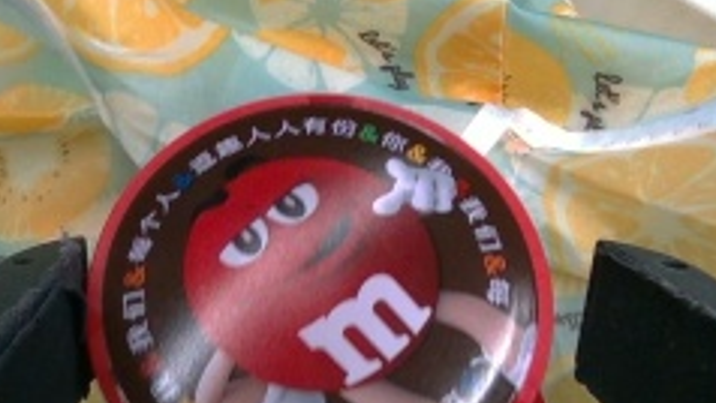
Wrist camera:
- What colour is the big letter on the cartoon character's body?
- The big letter is white.
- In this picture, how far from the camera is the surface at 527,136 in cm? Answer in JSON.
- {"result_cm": 16.6}
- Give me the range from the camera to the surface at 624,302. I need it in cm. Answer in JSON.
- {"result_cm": 9.2}
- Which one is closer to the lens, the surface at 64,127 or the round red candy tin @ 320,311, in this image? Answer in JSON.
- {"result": "round red candy tin @ 320,311"}
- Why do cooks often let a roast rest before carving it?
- Resting lets the juices settle back into the meat so less runs out when it is cut.
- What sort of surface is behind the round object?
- A fruit-patterned cloth or sheet.
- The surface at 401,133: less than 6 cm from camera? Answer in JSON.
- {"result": false}
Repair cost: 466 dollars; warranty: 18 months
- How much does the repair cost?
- 466 dollars.
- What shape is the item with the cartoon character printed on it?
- It is round, like a disc.
